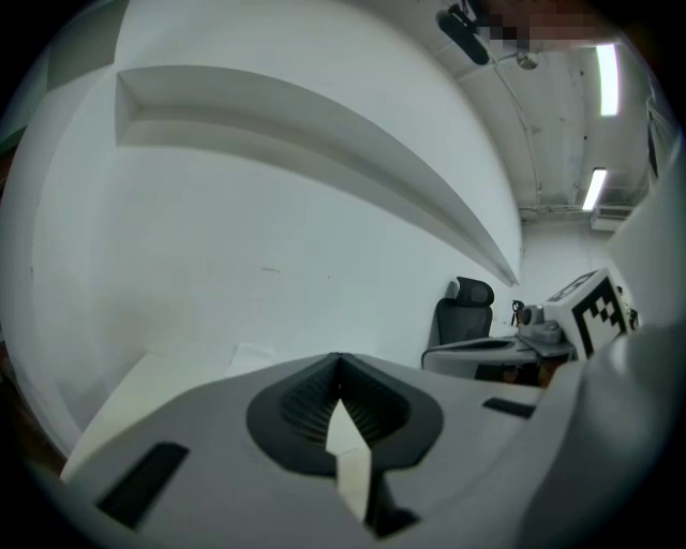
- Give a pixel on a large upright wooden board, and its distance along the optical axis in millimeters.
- Not in view.
